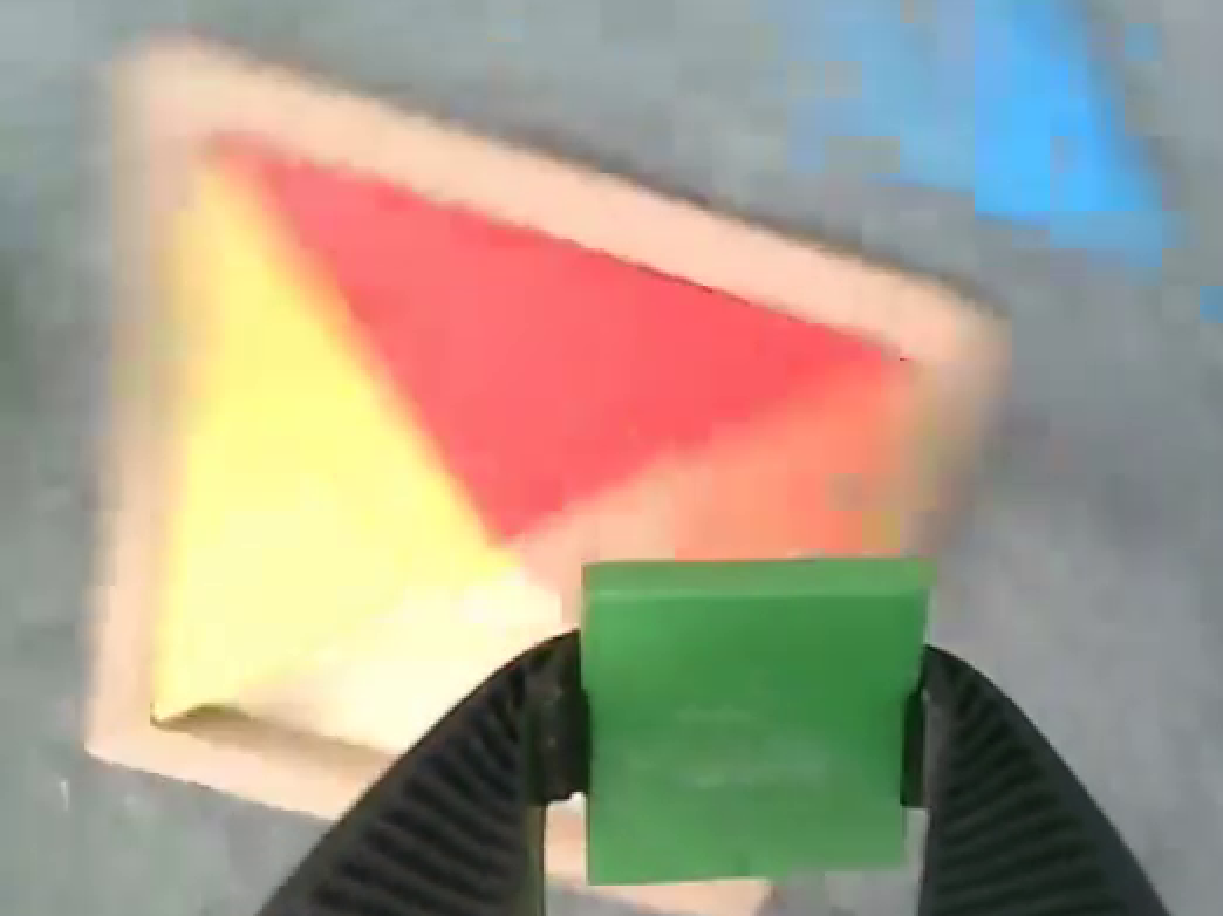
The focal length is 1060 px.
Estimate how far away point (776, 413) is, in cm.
16.9
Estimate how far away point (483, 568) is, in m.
0.181
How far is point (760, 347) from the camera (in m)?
0.165
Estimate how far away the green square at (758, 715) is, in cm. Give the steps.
Real size ≈ 3.9 cm
Edges: (755, 560), (762, 876)
Apparent size = √((762 − 755)² + (876 − 560)²) = 316 px
Distance from the camera = focal length × real size / apparent size = 1060 × 3.9 / 316 = 13.1 cm
